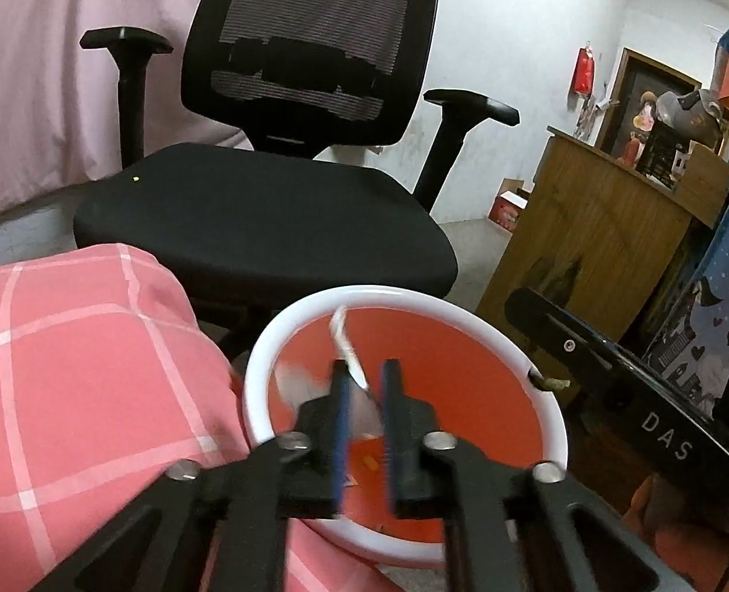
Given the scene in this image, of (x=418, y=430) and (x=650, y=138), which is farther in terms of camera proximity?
(x=650, y=138)

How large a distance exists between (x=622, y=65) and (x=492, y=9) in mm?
2628

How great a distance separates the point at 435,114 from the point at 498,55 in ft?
1.768

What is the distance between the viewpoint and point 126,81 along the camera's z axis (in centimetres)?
37.6

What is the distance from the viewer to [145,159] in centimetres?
46.3

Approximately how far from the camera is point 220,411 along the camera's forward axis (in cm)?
19.3

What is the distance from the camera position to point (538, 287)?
86.2cm

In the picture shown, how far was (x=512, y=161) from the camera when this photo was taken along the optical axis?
83.10 inches

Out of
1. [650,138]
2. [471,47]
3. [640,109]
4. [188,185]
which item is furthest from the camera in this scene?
[640,109]

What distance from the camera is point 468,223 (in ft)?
6.963

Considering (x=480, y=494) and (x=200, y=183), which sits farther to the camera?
(x=200, y=183)

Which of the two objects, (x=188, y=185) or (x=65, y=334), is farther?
(x=188, y=185)

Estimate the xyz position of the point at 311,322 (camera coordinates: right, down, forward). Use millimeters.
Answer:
(-48, 24, 324)

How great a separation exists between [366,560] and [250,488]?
0.164 meters

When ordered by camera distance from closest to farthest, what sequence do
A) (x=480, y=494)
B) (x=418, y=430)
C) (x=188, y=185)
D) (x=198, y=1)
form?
1. (x=480, y=494)
2. (x=418, y=430)
3. (x=188, y=185)
4. (x=198, y=1)

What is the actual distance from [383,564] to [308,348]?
0.199 m

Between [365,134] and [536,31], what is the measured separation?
1722 mm

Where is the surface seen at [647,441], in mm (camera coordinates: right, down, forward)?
(81, 43, 73)

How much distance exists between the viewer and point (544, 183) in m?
0.780

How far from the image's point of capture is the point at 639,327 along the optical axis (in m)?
0.714

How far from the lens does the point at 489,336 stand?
37.0 cm

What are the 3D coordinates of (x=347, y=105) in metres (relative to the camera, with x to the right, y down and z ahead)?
(-0.033, -0.380, 0.645)

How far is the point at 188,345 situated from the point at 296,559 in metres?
0.150
